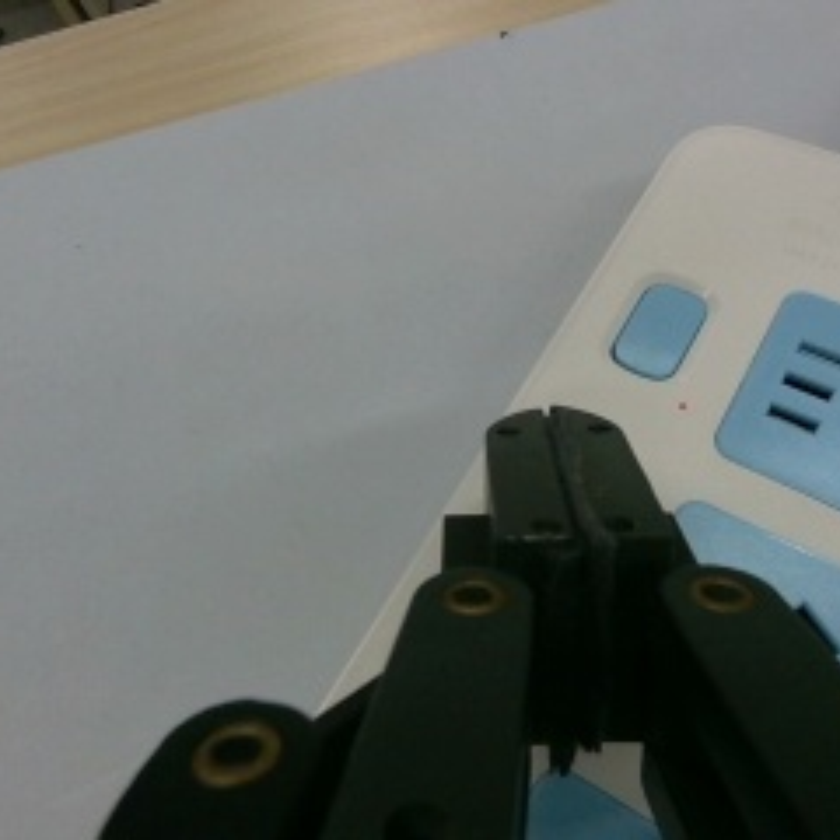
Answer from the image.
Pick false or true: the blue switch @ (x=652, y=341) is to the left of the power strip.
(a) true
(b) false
a
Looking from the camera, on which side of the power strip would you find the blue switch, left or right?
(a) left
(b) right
a
